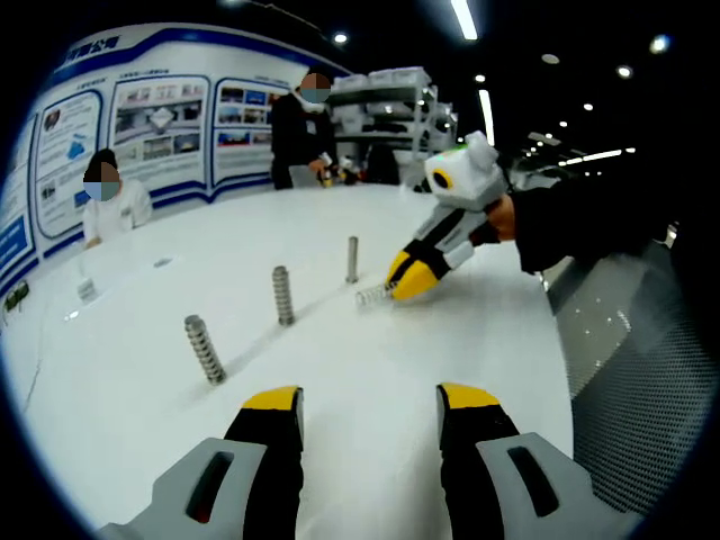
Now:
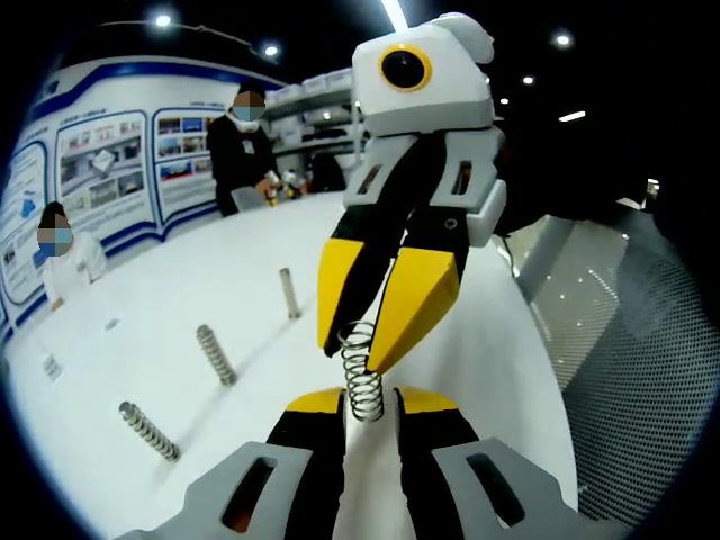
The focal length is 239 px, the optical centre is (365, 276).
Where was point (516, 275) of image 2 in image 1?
[547, 288]
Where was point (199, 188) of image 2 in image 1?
[255, 159]
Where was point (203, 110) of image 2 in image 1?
[267, 85]
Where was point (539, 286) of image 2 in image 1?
[565, 301]
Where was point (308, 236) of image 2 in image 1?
[364, 220]
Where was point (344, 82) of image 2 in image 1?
[410, 80]
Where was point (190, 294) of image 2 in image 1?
[248, 249]
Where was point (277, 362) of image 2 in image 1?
[333, 314]
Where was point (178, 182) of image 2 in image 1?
[234, 150]
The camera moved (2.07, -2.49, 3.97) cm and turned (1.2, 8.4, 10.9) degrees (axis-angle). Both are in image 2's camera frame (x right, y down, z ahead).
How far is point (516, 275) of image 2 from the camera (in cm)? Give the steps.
In image 1: (547, 288)
Lens distortion: too large to triangulate
Depth by eye ≈ 31.4 cm
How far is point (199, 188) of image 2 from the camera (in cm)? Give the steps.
In image 1: (255, 159)
Lens distortion: too large to triangulate
Depth by eye ≈ 184.5 cm
